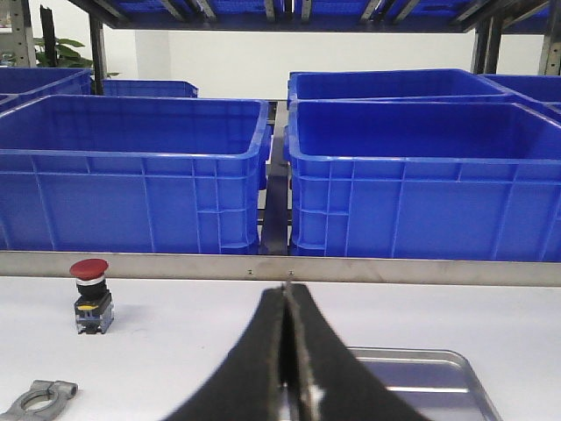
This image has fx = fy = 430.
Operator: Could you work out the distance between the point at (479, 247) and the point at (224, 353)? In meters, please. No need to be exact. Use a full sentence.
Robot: The segment joining the point at (479, 247) and the point at (224, 353) has a length of 0.36 metres.
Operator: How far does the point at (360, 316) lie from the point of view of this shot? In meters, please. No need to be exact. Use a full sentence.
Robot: The point at (360, 316) lies at roughly 0.51 metres from the camera.
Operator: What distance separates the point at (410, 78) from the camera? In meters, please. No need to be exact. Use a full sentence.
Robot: From where the picture was taken, the point at (410, 78) is about 1.07 metres away.
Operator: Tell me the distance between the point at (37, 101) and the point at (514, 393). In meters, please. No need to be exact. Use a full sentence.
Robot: The segment joining the point at (37, 101) and the point at (514, 393) has a length of 0.83 metres.
